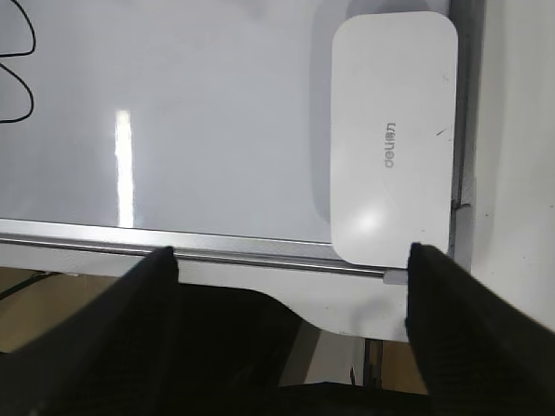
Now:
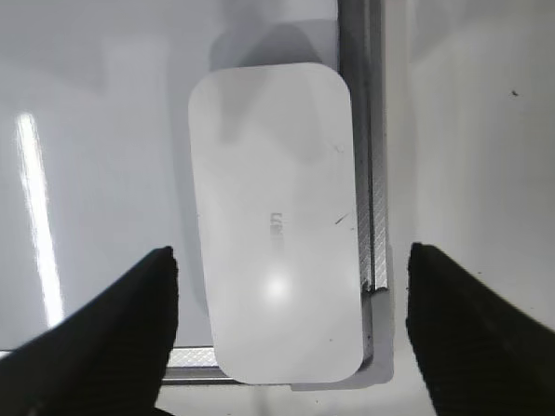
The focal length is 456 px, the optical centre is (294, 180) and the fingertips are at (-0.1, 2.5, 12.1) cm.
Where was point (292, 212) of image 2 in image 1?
[403, 124]
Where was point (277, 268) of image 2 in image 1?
[386, 170]
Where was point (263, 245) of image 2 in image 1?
[378, 149]
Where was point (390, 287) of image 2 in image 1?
[472, 206]
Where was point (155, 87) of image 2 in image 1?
[303, 32]
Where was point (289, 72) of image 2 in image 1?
[411, 17]
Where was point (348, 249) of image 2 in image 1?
[445, 157]
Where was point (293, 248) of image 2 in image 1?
[401, 153]
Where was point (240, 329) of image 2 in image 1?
[355, 218]
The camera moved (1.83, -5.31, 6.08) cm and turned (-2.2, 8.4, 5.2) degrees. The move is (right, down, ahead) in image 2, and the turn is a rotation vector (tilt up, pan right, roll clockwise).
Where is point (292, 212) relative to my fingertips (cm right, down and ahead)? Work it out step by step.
Same point in image 1: (403, 124)
Lens distortion: small
With the camera's turn undone = (403, 124) rotated by (2.2, -8.4, -5.2) degrees = (329, 101)
Parallax in y = 101 - 212 = -111 px
Pixels from centre = 101 - 180 = -79 px
Depth = (focal length * move down - pixels from centre * move ahead) / parallax = (456 * (-5.31) - (-79) * 6.08) / (-111) = (-2421.36 - (-480.32)) / (-111) = -1941.04 / (-111) = 17.5 cm
Right of the camera = (x - centre x) * depth / focal length = (292 - 294) * 17.5 / 456 = -0.1 cm
Down from the camera = (y - centre y) * depth / focal length = (212 - 180) * 17.5 / 456 = 1.2 cm
Offset = (right, down, depth) - fingertips = (-0.1, 1.2, 17.5) - (-0.1, 2.5, 12.1) = (0.0, -1.3, 5.4) cm
Between the fingers? no
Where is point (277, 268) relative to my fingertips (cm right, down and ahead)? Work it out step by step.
Same point in image 1: (386, 170)
Lens distortion: small
With the camera's turn undone = (386, 170) rotated by (2.2, -8.4, -5.2) degrees = (316, 148)
Parallax in y = 148 - 268 = -120 px
Pixels from centre = 148 - 180 = -32 px
Depth = (focal length * move down - pixels from centre * move ahead) / parallax = (456 * (-5.31) - (-32) * 6.08) / (-120) = (-2421.36 - (-194.56)) / (-120) = -2226.8 / (-120) = 18.6 cm
Right of the camera = (x - centre x) * depth / focal length = (277 - 294) * 18.6 / 456 = -0.7 cm
Down from the camera = (y - centre y) * depth / focal length = (268 - 180) * 18.6 / 456 = 3.6 cm
Offset = (right, down, depth) - fingertips = (-0.7, 3.6, 18.6) - (-0.1, 2.5, 12.1) = (-0.6, 1.1, 6.5) cm
Between the fingers? no
